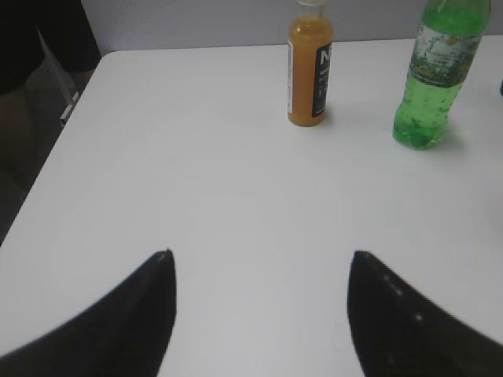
(1) What's the vertical misalignment between the gripper heading and the sprite bottle at pixel [451, 31], seen in the wrist cam? (Unit: cm) No need to be exact. Positive means up.
Solution: 7
(2) How far is the sprite bottle at pixel [451, 31] displaced sideways from the gripper fingers? (Unit: cm) No need to be exact. Use signs: + is right.
Solution: 17
(3) Let me know the depth of the sprite bottle at pixel [451, 31]. (Unit: cm) No need to be exact.
Solution: 35
